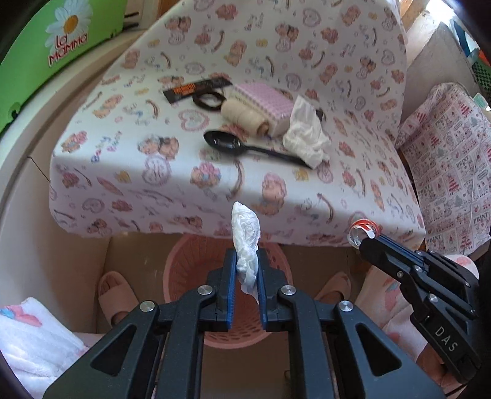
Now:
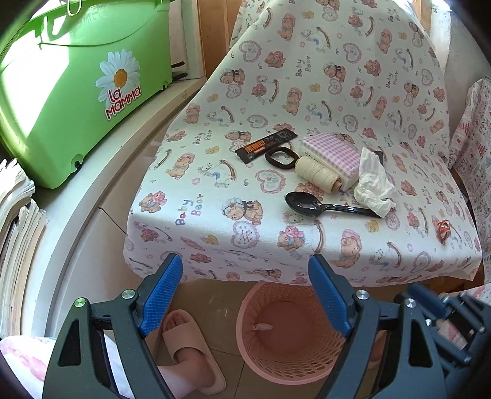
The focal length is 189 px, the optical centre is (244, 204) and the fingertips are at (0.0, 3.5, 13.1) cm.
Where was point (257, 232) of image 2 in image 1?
[170, 167]
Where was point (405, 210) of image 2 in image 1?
[341, 167]
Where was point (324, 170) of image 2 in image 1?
[251, 112]
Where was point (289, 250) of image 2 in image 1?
[202, 188]
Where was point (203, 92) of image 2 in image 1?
[145, 37]
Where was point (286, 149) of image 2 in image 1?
[216, 93]
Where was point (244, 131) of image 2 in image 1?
[178, 76]
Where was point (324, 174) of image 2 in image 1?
[250, 116]
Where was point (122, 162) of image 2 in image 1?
[55, 107]
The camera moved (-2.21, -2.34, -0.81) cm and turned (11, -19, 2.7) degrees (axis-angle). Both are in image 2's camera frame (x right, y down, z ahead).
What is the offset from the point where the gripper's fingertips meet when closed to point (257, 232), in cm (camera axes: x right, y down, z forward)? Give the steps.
Match in image 1: (170, 167)
Lens distortion: too large to triangulate
Depth by eye ~ 16.3 cm
Right of the camera = (x - centre x) * depth / focal length = (257 - 244) * 16.3 / 189 = 1.1 cm
Down from the camera = (y - centre y) * depth / focal length = (232 - 204) * 16.3 / 189 = 2.4 cm
Offset = (right, down, depth) - fingertips = (1.1, 2.4, 16.3) - (0.0, 3.5, 13.1) = (1.1, -1.1, 3.2) cm
Would closing now pinch that exact spot? no
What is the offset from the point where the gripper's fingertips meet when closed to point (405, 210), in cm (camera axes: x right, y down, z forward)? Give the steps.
Match in image 1: (341, 167)
Lens distortion: too large to triangulate
Depth by eye ~ 17.2 cm
Right of the camera ~ 20.3 cm
Down from the camera ~ 0.6 cm
Offset = (right, down, depth) - fingertips = (20.3, 0.6, 17.2) - (0.0, 3.5, 13.1) = (20.3, -2.9, 4.1) cm
Would closing now pinch that exact spot? no
